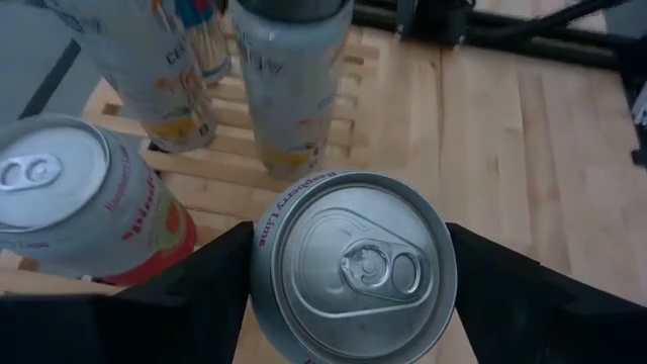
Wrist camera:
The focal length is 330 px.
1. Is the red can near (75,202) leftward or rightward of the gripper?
Left.
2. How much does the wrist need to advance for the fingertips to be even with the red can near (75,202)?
~25 mm.
